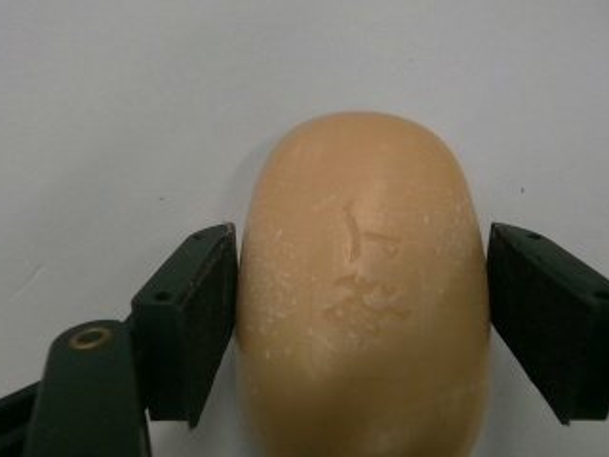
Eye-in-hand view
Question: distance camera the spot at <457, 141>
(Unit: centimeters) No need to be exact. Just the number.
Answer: 13

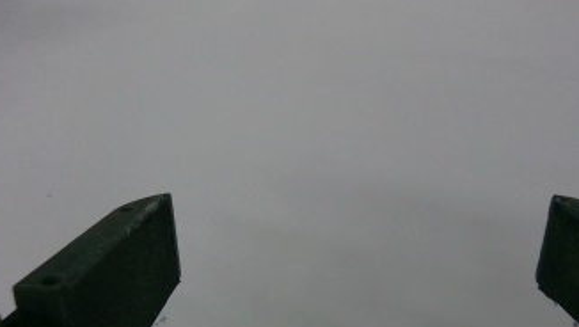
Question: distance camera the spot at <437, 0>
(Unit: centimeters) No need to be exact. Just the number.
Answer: 31

